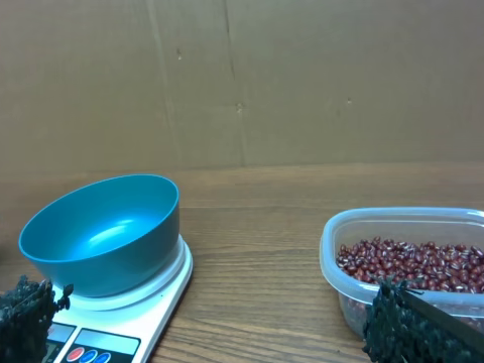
Q1. Does the bowl at (99, 240) sit on the left-hand side of the gripper in this picture? Yes or no?
A1. Yes.

Q2. Starting from the current fingertip position, how should the arm move in the gripper frame to reach the white scale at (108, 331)?
A2. 10.1 cm left, 18.4 cm down and 14.6 cm forward from the fingertips.

